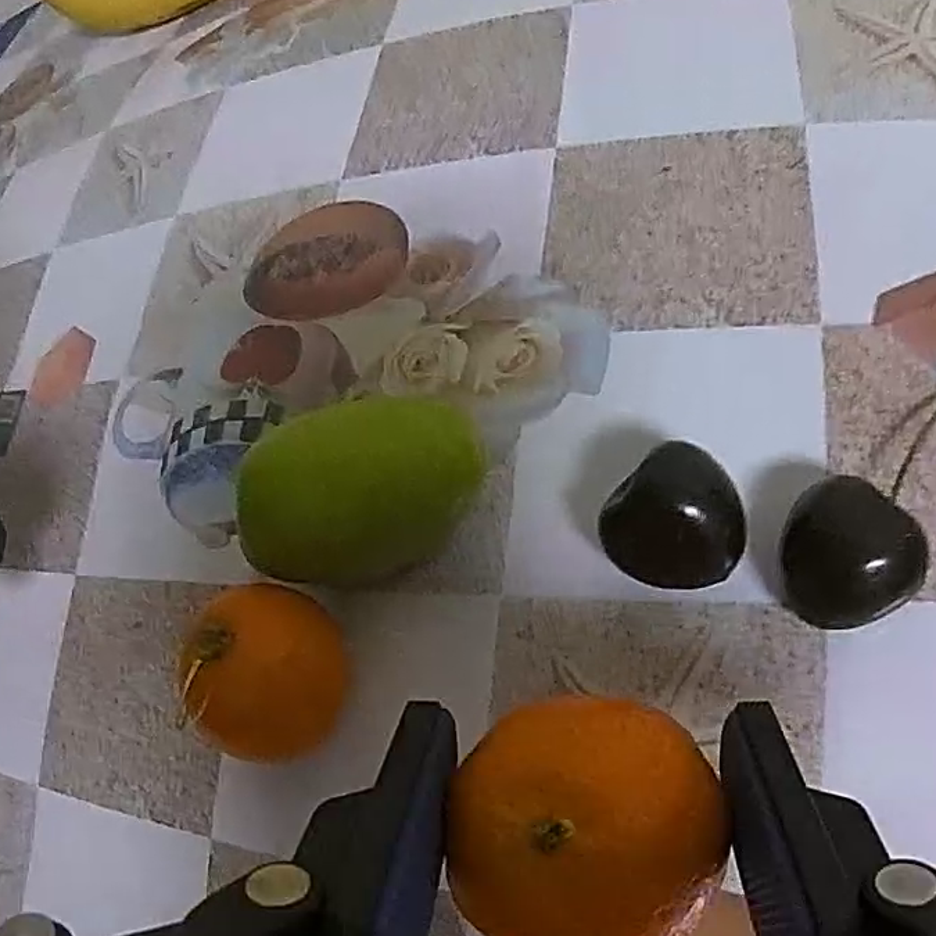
1. camera to the orange at pixel (x=587, y=822) distance pls
Use inches. Leave out the unit.
3.9
2. Can you tell whether the dark fruit at pixel (x=671, y=527) is broader than 0.6 inches?
yes
3. how far away is the dark fruit at pixel (x=671, y=527) from the camera in this shot
Use inches. Leave out the unit.
5.9
